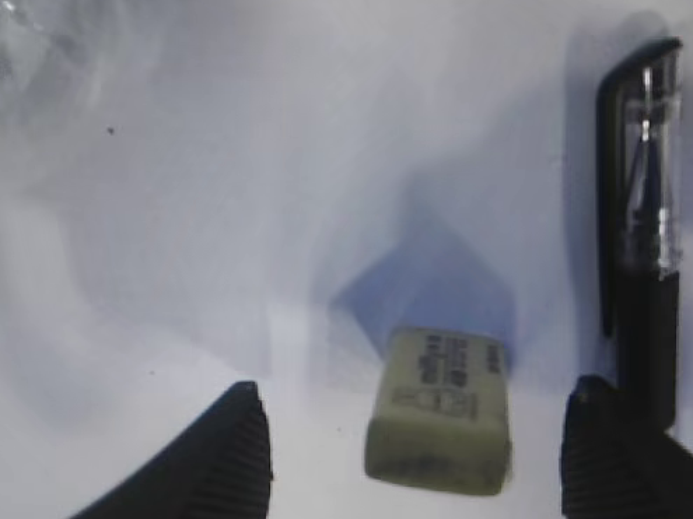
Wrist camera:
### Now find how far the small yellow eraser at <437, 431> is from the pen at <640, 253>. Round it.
5 centimetres.

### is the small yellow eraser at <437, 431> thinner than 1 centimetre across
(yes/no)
No.

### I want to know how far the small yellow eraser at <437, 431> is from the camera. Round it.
10 centimetres.

